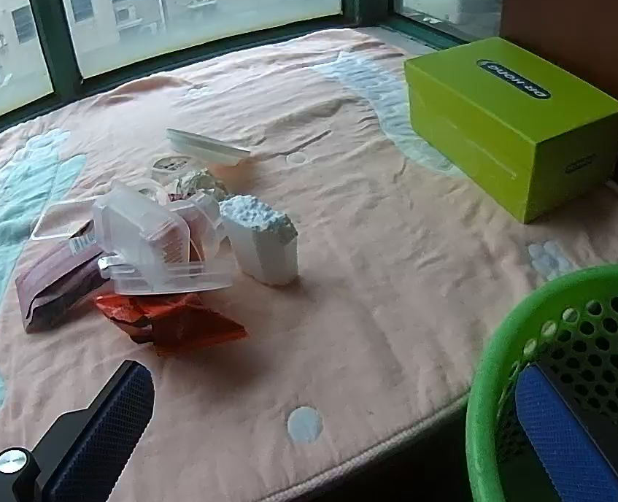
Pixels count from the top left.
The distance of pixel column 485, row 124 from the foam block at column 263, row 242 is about 221 mm.
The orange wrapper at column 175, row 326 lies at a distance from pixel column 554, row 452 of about 227 mm.
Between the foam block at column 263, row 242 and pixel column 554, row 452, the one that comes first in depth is pixel column 554, row 452.
